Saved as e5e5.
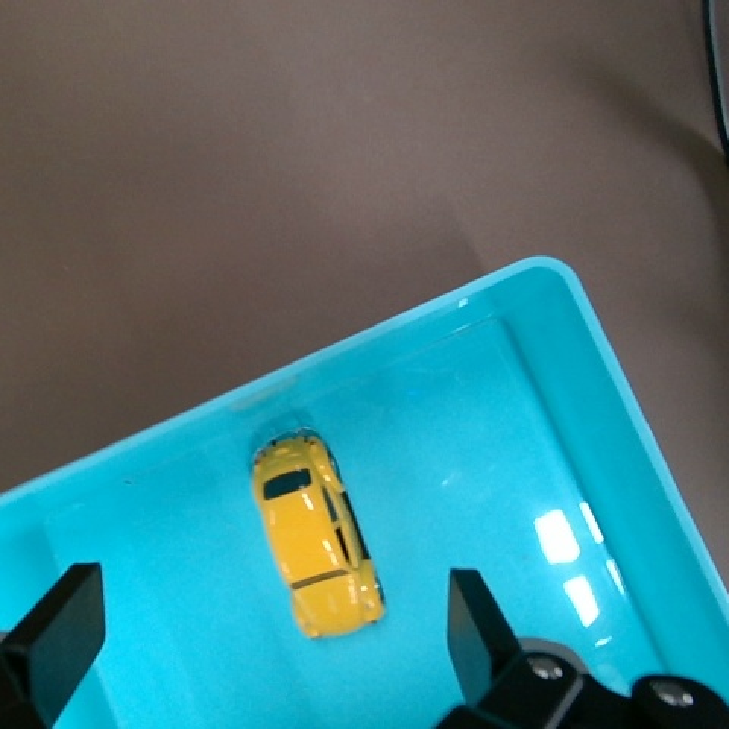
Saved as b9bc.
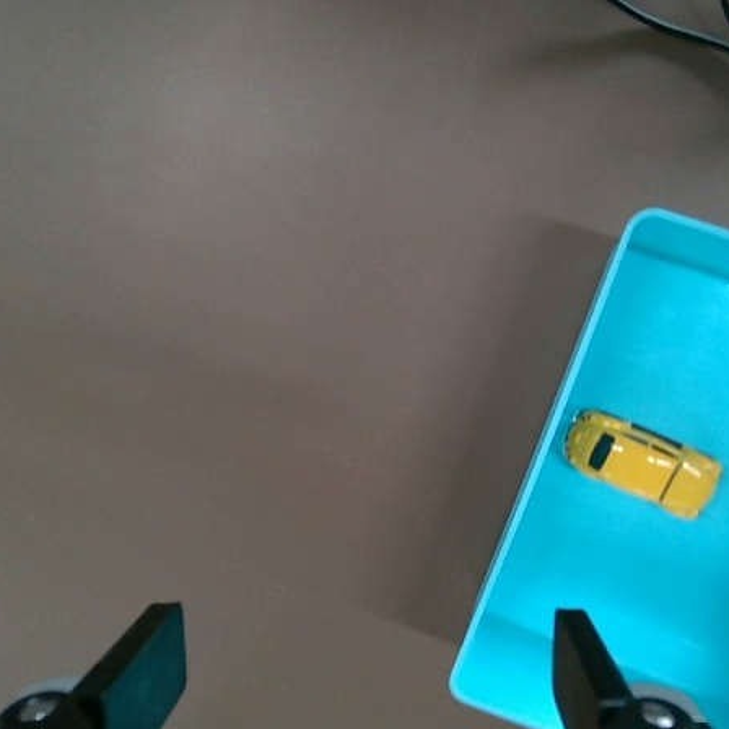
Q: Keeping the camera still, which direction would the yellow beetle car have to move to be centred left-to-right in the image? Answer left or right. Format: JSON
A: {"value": "left"}
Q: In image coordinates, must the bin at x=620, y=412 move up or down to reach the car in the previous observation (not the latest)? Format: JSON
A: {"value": "down"}
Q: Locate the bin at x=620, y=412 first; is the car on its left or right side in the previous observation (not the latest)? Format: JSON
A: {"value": "left"}
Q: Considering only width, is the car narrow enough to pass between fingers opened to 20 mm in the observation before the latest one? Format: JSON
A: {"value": false}
